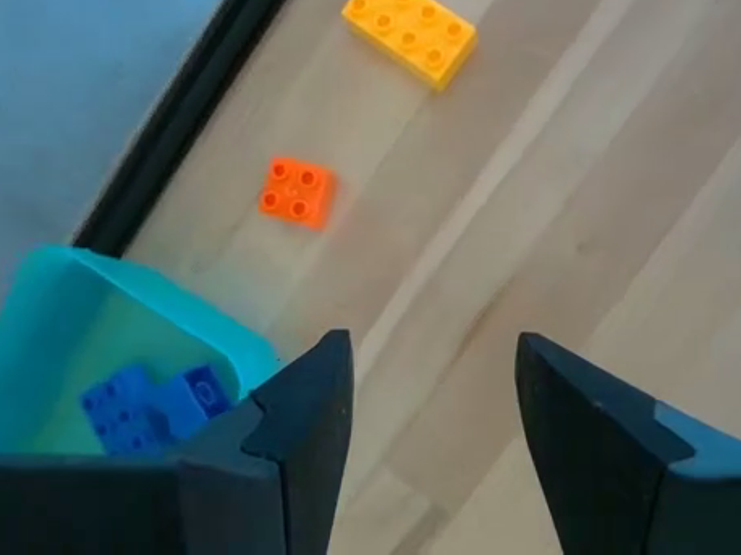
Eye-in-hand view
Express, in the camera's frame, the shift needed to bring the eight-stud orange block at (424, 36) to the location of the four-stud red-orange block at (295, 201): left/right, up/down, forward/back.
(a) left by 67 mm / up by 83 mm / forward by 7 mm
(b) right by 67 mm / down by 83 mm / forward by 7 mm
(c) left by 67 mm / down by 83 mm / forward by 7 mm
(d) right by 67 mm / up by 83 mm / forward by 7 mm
(c) left by 67 mm / down by 83 mm / forward by 7 mm
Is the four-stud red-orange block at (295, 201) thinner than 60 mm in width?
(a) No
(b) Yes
(b) Yes
